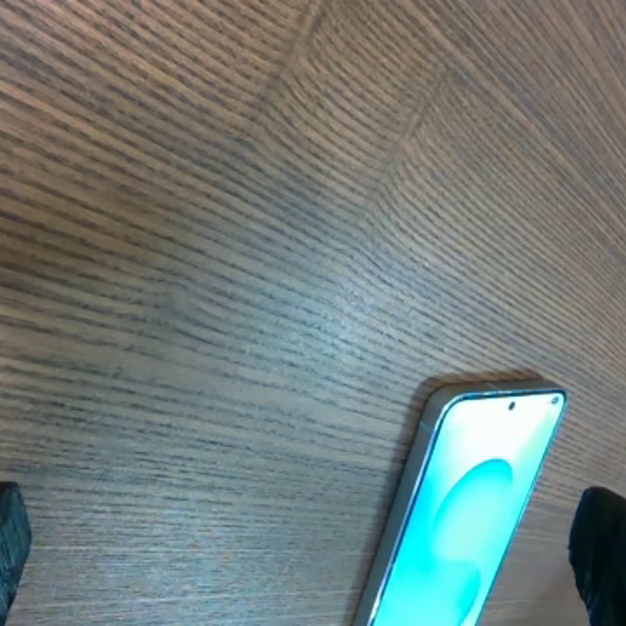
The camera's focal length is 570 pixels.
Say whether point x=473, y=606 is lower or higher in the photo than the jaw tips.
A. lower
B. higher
A. lower
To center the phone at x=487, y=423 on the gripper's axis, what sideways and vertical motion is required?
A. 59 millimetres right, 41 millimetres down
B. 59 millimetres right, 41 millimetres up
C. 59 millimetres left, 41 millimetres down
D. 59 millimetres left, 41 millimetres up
A. 59 millimetres right, 41 millimetres down
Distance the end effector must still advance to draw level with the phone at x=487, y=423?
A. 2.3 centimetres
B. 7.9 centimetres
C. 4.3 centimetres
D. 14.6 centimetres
B. 7.9 centimetres
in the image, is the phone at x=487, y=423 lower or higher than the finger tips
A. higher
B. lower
A. higher
